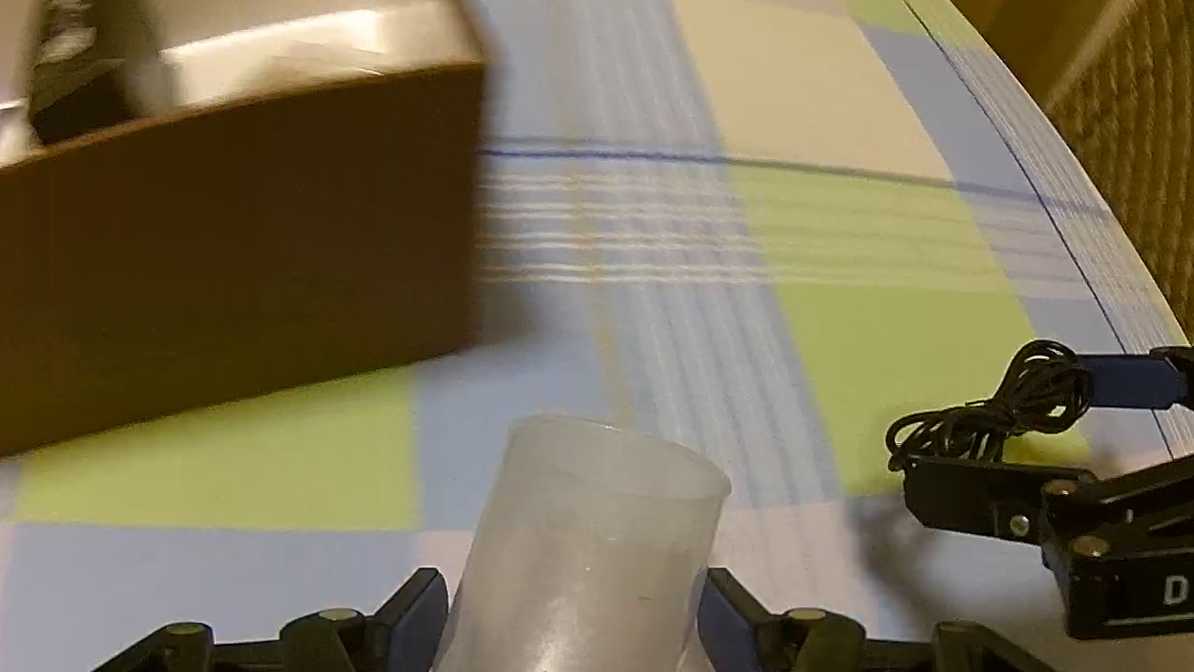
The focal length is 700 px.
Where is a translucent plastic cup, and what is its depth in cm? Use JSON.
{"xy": [573, 612], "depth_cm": 12.8}
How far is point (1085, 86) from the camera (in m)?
0.68
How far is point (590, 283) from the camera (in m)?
0.26
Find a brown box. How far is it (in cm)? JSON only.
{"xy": [228, 250], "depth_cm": 15.6}
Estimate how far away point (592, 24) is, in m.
0.35
